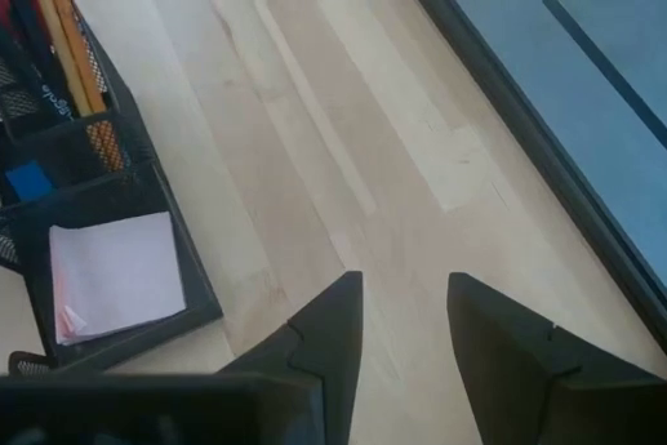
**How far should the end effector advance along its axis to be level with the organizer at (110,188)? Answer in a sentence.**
Counting only the direction the gripper points, the organizer at (110,188) is ahead of the jaw tips by 15.9 cm.

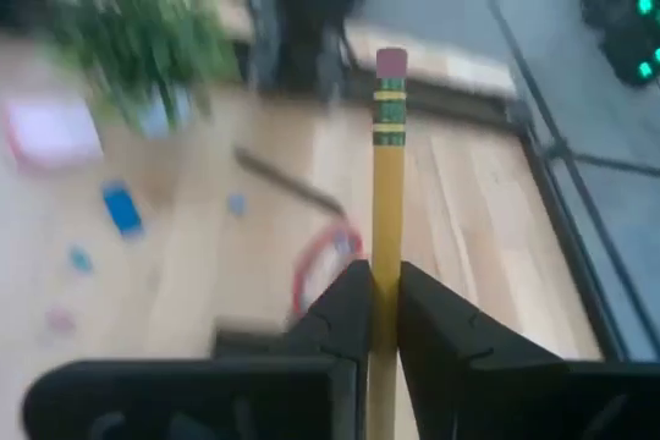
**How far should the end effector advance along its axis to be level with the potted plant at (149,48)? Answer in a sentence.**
Counting only the direction the gripper points, the potted plant at (149,48) is ahead of the jaw tips by 27.6 cm.

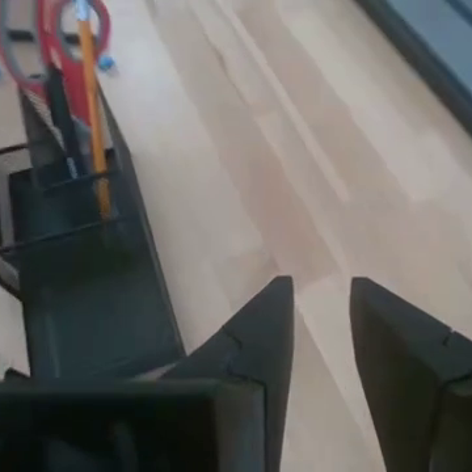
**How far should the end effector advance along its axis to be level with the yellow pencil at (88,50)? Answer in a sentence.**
Counting only the direction the gripper points, the yellow pencil at (88,50) is ahead of the jaw tips by 22.2 cm.

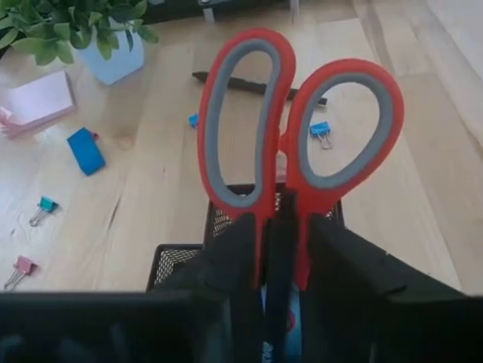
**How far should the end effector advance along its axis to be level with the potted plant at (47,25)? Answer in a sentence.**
Counting only the direction the gripper points, the potted plant at (47,25) is ahead of the jaw tips by 21.7 cm.

